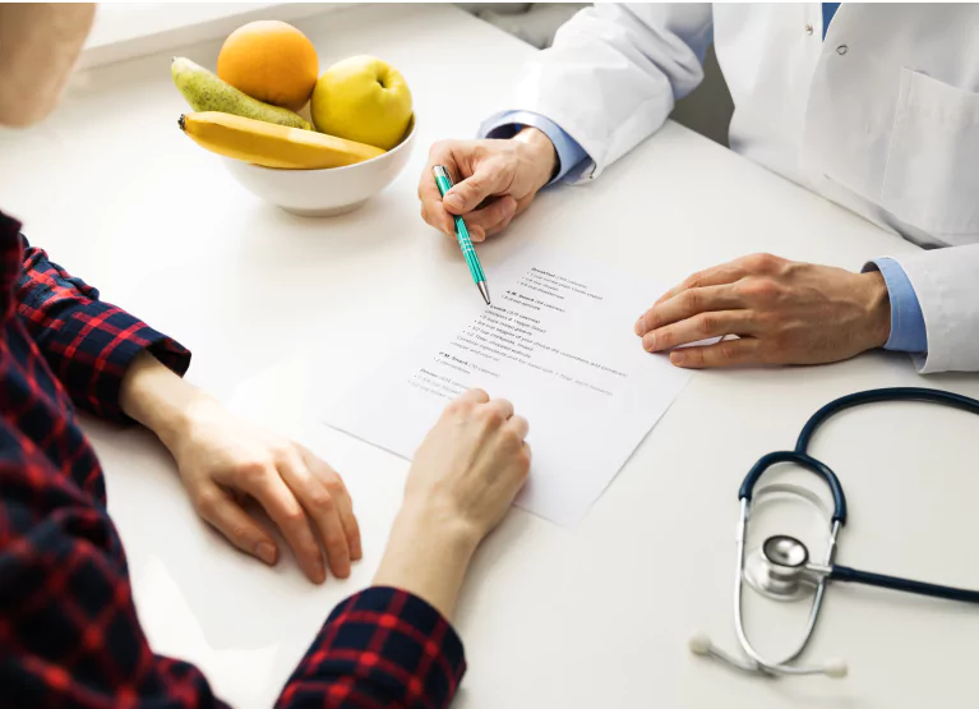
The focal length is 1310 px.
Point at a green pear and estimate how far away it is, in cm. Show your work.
Position in the image: (226, 96)
Opposite edges: (170, 72), (310, 129)
Apparent size = √((310 - 170)² + (129 - 72)²) = 151 px
Physical size ≈ 12.6 cm
Distance from the camera = focal length · physical size / apparent size = 1310 · 12.6 / 151 = 109.3 cm
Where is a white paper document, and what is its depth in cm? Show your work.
Position in the image: (532, 369)
Opposite edges: (328, 413), (686, 372)
Apparent size = √((686 - 328)² + (413 - 372)²) = 360 px
Physical size ≈ 27.6 cm
Distance from the camera = focal length · physical size / apparent size = 1310 · 27.6 / 360 = 100.4 cm
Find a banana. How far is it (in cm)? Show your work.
Position in the image: (272, 142)
Opposite edges: (178, 124), (382, 152)
Apparent size = √((382 - 178)² + (152 - 124)²) = 206 px
Physical size ≈ 16.7 cm
Distance from the camera = focal length · physical size / apparent size = 1310 · 16.7 / 206 = 106.2 cm
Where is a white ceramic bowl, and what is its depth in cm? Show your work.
Position in the image: (324, 183)
Opposite edges: (245, 188), (403, 165)
Apparent size = √((403 - 245)² + (188 - 165)²) = 160 px
Physical size ≈ 13.5 cm
Distance from the camera = focal length · physical size / apparent size = 1310 · 13.5 / 160 = 110.5 cm
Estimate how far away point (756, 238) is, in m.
1.142
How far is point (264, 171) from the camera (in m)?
1.084
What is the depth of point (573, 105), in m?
1.231
